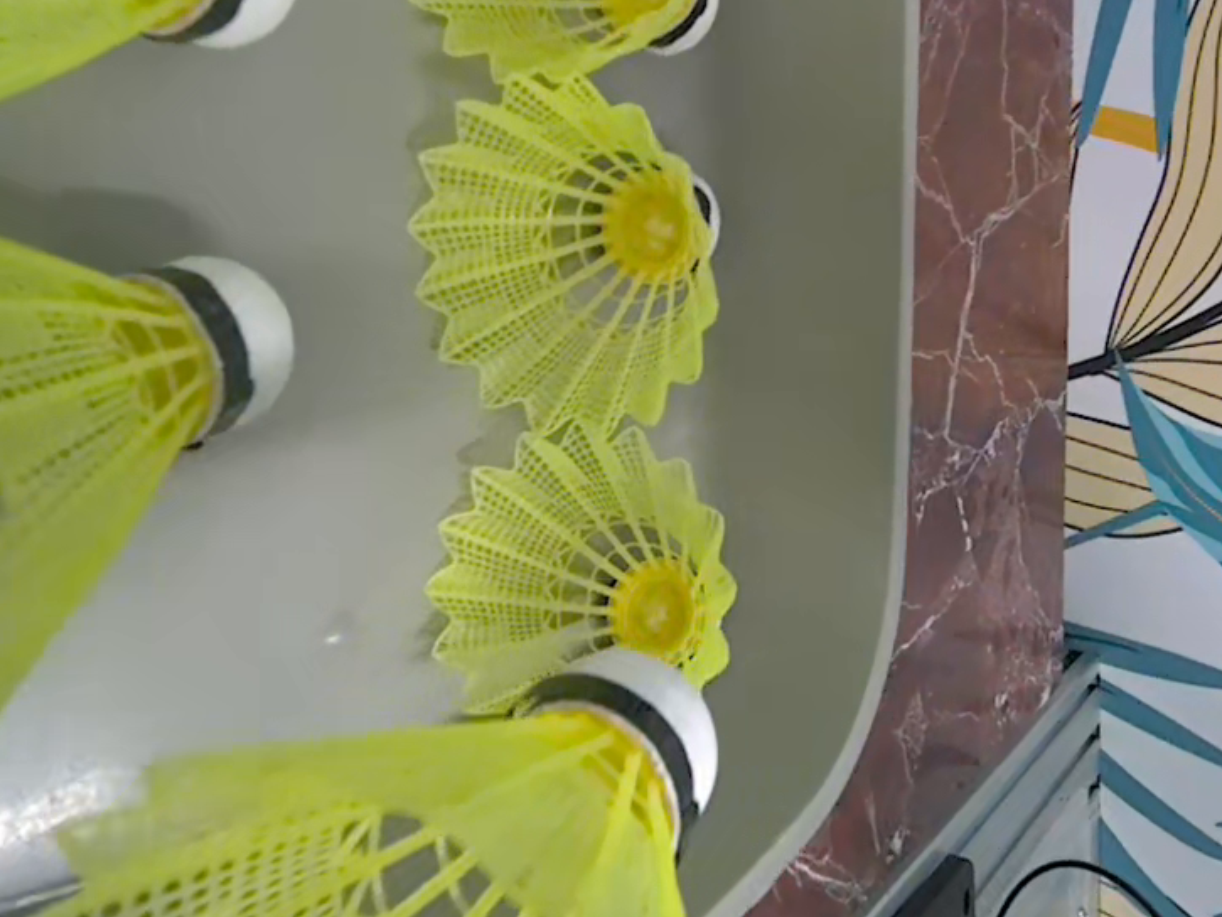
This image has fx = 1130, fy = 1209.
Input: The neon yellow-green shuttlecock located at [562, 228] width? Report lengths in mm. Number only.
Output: 58
